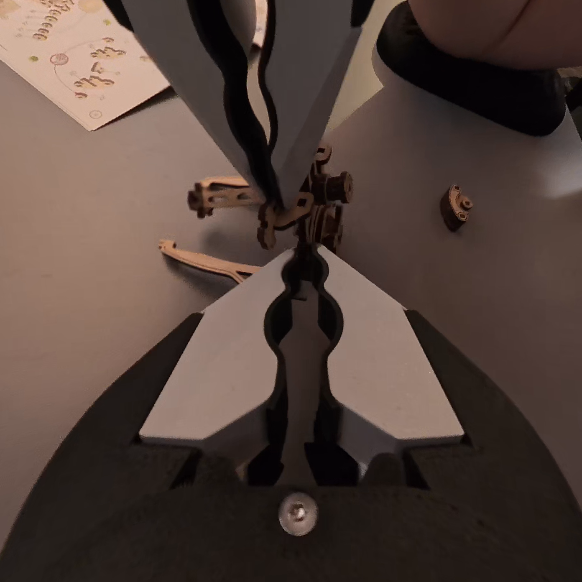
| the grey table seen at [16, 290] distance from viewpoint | 0.15 m |
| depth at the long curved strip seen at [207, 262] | 0.16 m |
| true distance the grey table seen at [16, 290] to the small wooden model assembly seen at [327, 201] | 0.14 m |
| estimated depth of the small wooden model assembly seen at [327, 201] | 0.14 m |
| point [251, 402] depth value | 0.07 m |
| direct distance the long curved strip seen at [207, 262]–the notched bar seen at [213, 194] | 0.03 m |
